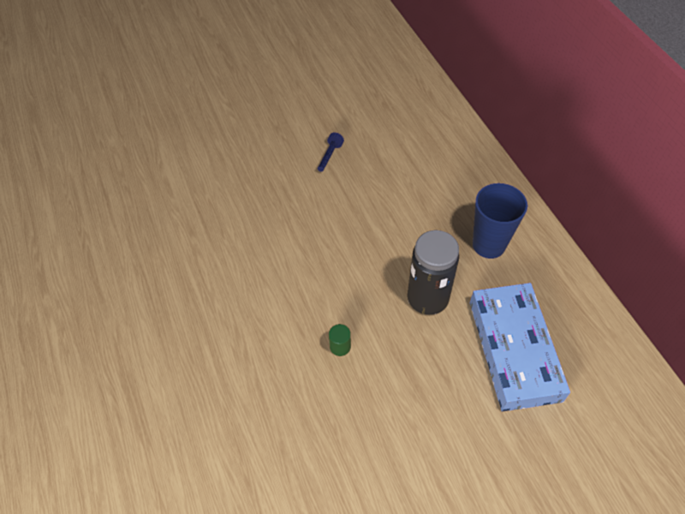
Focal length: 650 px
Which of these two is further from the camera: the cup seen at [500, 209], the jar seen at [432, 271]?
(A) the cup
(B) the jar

(A)

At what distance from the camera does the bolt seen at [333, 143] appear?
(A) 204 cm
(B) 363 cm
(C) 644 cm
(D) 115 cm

(D)

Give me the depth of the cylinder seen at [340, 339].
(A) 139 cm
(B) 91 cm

(B)

